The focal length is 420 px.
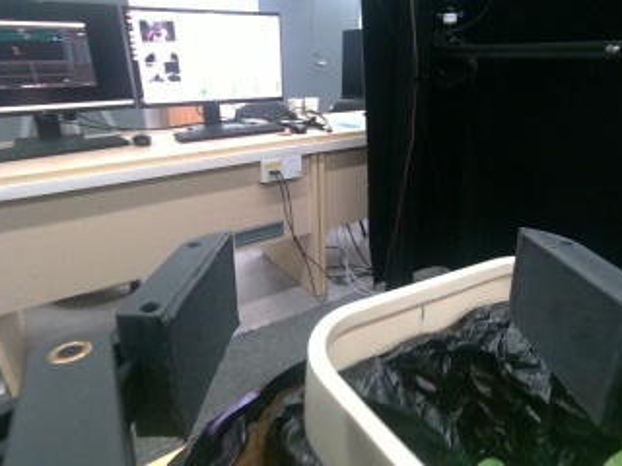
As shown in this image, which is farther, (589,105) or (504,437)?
(589,105)

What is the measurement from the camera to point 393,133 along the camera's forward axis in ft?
4.834

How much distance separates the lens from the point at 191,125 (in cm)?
184.3

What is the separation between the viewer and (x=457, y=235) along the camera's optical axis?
1612mm

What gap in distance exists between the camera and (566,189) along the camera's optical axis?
1182 mm

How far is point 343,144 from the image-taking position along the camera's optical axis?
1.683m

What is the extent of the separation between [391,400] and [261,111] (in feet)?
6.495

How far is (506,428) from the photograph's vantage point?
0.697ft

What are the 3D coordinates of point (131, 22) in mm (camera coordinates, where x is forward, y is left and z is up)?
(1523, 637, 750)

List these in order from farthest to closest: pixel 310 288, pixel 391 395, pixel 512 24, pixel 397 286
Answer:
pixel 310 288 > pixel 397 286 > pixel 512 24 > pixel 391 395

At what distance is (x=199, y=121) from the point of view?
1899 mm

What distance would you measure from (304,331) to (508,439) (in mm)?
1480

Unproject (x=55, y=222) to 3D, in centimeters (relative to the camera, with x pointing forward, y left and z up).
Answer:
(126.6, 74.5, 3.1)

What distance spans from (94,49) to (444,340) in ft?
5.535

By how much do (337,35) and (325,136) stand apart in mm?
3378

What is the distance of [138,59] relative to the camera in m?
1.570

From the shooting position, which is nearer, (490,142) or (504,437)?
(504,437)

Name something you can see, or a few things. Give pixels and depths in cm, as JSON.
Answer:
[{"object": "crinkled bag", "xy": [444, 387], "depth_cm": 20.9}]
